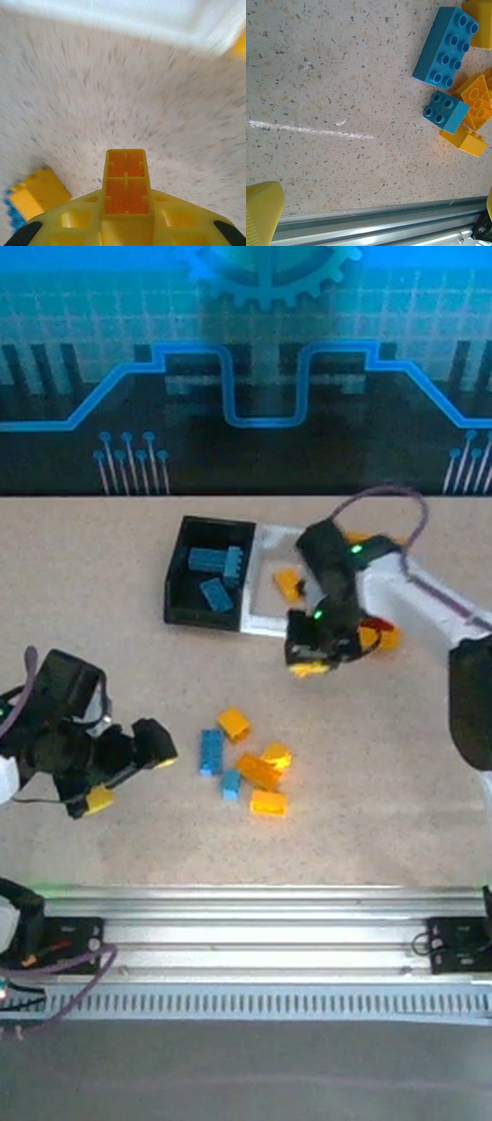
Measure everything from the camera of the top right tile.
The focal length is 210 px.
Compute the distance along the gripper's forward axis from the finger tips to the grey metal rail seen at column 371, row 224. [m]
0.103m
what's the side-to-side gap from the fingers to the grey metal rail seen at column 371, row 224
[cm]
1.6cm to the left
